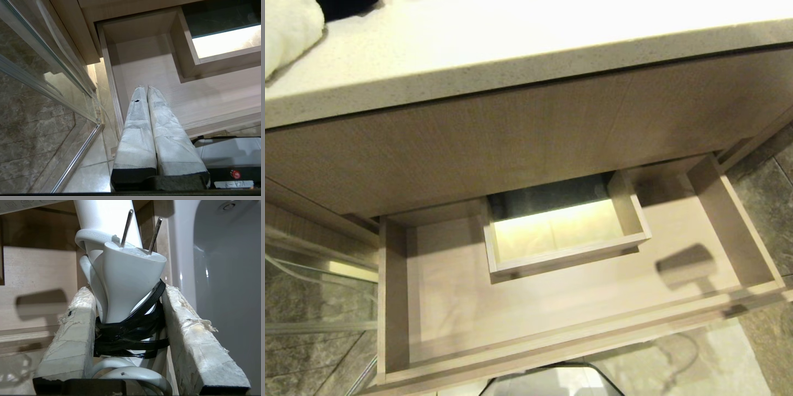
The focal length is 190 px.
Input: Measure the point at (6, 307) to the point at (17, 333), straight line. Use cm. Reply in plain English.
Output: I get 9.3 centimetres.
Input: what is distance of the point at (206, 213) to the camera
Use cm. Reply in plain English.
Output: Estimated at 78.5 centimetres.
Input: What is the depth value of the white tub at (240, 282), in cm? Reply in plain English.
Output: 99.5 centimetres or so.
